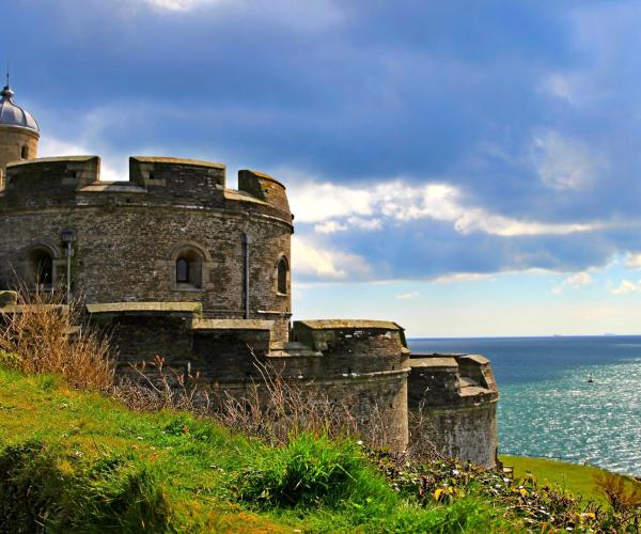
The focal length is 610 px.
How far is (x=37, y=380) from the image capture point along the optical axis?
8023 millimetres

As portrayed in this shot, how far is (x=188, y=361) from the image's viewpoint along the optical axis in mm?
11242

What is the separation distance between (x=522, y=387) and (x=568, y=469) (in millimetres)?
54181

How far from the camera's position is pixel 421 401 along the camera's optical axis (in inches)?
611

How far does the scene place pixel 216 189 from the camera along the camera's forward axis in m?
14.6

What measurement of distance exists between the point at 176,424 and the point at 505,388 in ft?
248

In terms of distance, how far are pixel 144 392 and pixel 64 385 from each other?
2147 millimetres

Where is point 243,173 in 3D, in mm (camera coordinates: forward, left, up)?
(15898, 2028, 2448)

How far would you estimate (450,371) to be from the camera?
15938 mm

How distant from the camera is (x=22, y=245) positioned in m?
14.1

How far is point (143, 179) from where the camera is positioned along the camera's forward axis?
14.0 metres

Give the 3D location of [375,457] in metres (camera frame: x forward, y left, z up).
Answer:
(5.29, -0.48, -1.66)

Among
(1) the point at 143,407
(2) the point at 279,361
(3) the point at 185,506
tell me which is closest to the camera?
(3) the point at 185,506

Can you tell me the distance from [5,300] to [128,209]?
3264 mm

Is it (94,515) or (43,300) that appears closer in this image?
(94,515)

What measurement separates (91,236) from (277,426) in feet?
22.8

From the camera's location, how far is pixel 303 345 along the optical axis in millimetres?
12266

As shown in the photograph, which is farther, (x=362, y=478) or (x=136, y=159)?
(x=136, y=159)

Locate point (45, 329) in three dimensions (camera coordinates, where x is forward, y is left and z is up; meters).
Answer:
(9.87, 4.47, -1.02)

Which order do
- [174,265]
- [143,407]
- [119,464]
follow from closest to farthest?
1. [119,464]
2. [143,407]
3. [174,265]

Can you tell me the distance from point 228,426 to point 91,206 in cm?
819

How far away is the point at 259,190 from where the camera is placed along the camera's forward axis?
1573 centimetres

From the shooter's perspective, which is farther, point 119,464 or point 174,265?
point 174,265
